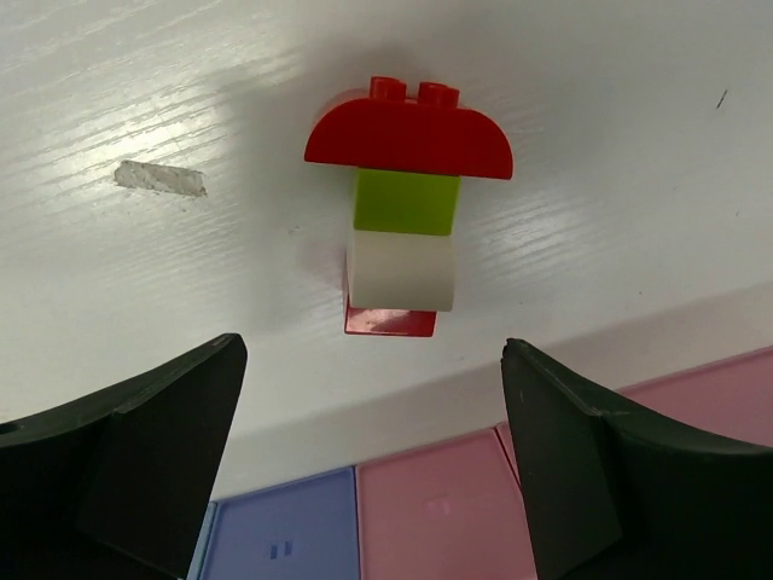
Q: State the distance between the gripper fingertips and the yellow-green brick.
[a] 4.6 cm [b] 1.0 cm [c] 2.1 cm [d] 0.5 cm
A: a
